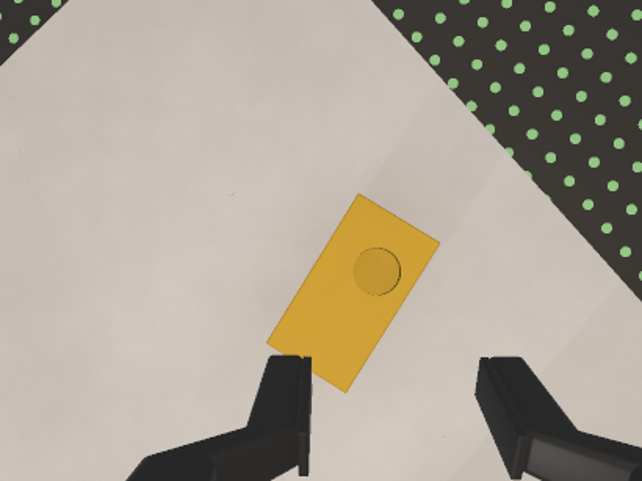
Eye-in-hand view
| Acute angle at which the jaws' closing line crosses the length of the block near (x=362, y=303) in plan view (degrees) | 58 |
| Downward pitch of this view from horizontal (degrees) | 85 |
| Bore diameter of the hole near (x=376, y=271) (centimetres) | 1.7 |
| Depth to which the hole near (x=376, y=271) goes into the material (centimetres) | 0.6 |
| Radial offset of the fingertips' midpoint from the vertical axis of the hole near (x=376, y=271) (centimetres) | 2.6 |
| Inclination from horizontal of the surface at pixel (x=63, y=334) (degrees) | 0 |
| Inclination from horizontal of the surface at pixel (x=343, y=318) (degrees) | 0 |
